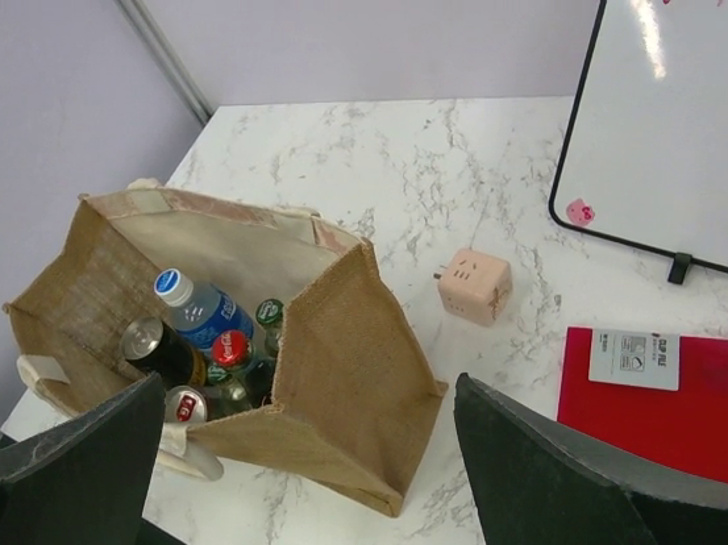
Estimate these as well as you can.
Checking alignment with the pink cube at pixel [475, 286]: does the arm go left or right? Right.
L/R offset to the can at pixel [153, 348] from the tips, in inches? Left: 6.2 inches.
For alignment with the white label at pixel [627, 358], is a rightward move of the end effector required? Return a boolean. True
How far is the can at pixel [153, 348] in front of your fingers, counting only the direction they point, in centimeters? 23.5 centimeters.
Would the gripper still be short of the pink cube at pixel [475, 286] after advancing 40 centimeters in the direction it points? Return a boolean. False
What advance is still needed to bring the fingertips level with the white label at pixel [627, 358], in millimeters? 195 millimeters.
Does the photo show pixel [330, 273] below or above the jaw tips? Above.
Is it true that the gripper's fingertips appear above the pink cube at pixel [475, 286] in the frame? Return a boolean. False.
